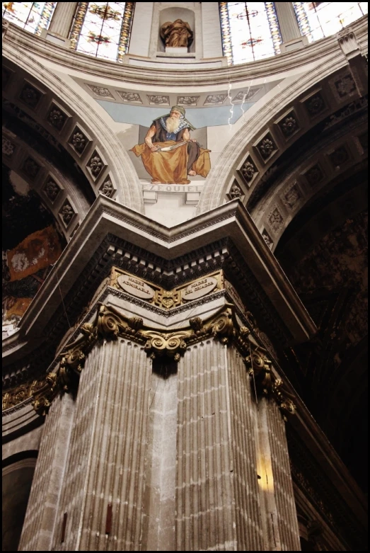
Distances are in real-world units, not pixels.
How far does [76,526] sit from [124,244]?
3970 mm

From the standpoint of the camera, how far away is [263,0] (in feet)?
49.7

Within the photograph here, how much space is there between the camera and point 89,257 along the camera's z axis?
9367 millimetres

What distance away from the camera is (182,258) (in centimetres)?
937

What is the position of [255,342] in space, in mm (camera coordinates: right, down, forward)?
(981, 912, 9234)

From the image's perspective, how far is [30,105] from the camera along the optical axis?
12258 millimetres

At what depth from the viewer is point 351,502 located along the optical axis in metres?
14.1

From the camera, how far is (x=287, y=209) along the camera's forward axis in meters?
12.3

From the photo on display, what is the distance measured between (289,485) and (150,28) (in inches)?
409

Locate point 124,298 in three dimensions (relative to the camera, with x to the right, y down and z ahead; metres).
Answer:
(-0.80, 0.29, 8.78)

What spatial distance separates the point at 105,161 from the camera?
11391mm

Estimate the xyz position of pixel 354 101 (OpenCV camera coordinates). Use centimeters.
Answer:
(308, -319, 1214)

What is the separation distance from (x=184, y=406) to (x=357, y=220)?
7757 millimetres

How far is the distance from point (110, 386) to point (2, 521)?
367 cm

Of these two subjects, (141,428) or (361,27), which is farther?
(361,27)

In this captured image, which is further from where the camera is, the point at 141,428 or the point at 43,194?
the point at 43,194

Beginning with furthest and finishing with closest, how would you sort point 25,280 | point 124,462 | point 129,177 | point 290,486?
point 25,280, point 129,177, point 290,486, point 124,462

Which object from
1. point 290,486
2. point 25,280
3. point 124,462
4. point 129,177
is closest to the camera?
point 124,462

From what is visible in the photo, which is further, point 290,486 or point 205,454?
point 290,486

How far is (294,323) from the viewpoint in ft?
33.4

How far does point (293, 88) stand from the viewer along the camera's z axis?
12.1 metres

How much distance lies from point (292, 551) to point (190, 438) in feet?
5.55

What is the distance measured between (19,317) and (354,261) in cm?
727
